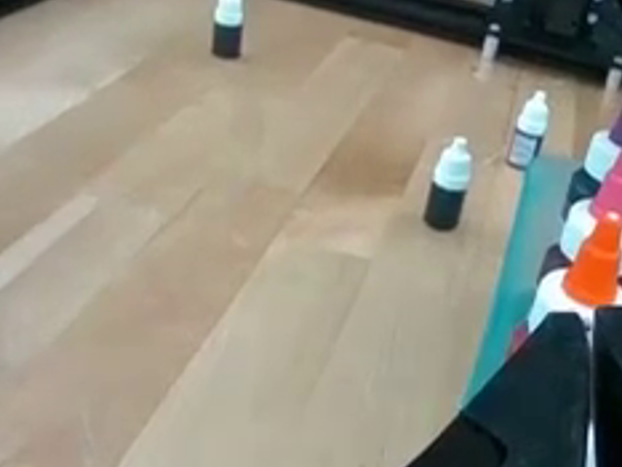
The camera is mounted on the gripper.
Point (118, 22) lies at roughly 66.1 cm from the camera.
Measured in 3D, the distance from point (460, 385) to point (118, 22) is 42.4 cm.
Point (118, 462) appears at a camera distance of 30.3 cm.
The depth of point (182, 441) is 31.3 cm.
